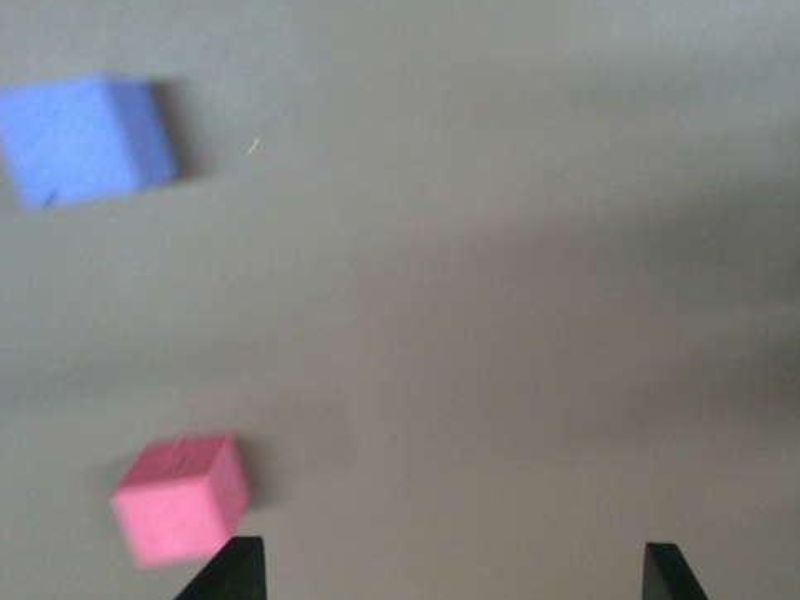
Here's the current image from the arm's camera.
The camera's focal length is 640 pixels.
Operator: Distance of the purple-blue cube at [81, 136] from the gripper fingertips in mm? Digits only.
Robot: 316
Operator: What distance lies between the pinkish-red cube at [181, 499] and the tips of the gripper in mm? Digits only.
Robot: 324
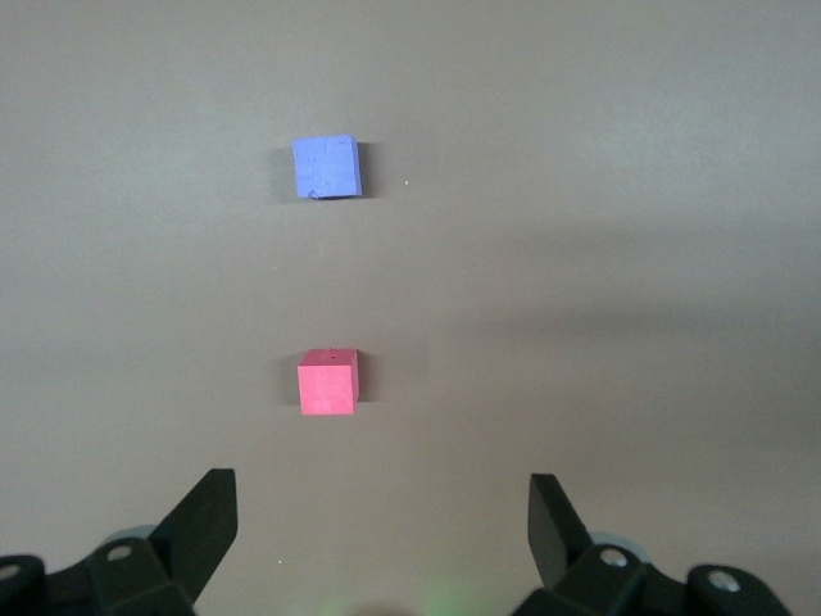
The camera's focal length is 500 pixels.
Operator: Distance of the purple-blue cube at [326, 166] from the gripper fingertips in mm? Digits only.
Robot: 411
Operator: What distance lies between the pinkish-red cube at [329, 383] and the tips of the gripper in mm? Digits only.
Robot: 405
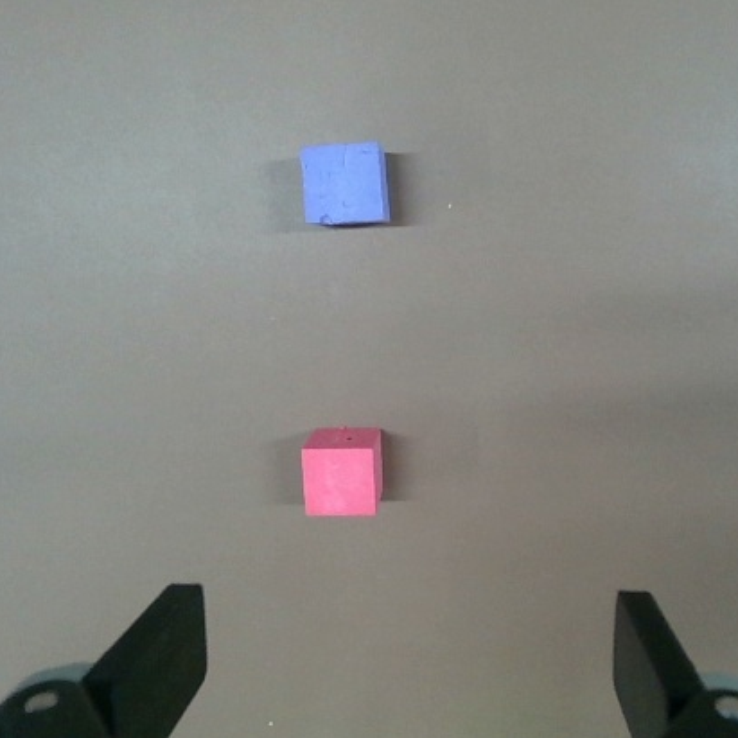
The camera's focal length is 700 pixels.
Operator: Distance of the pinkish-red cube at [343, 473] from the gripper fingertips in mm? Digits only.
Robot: 426
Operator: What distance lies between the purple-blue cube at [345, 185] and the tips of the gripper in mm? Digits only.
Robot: 432
